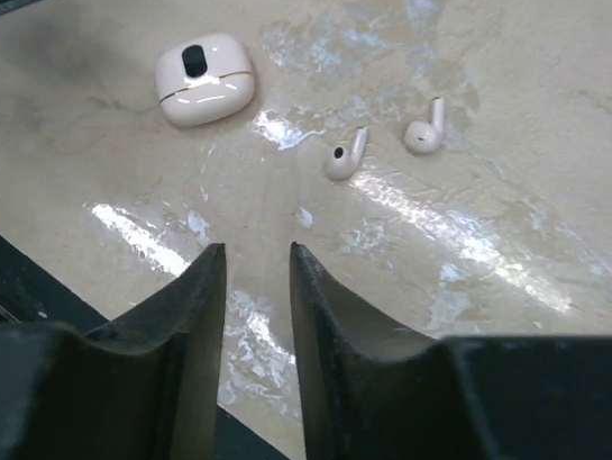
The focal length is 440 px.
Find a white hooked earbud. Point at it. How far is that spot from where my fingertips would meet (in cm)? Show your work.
Where the fingertips would meet: at (257, 253), depth ≈ 14.9 cm
White hooked earbud: at (344, 162), depth ≈ 22.0 cm
Ahead = object depth − fingertip depth = 22.0 − 14.9 = 7.1 cm
Right of the fingertips ≈ 4.2 cm
Down from the fingertips ≈ -3.7 cm
Total distance = √(ahead² + right² + down²) = √(7.1² + 4.2² + (-3.7)²) = 9.0 cm
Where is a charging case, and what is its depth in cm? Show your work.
Location: (203, 75)
Edge pixels: (158, 97), (250, 63)
Size in pixels = √((250 − 158)² + (97 − 63)²) = 98 px
Actual size ≈ 5.2 cm
Distance = focal length × actual size / size in pixels = 440 × 5.2 / 98 = 23.3 cm
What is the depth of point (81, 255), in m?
0.254
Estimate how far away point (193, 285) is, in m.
0.103
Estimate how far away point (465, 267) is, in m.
0.219
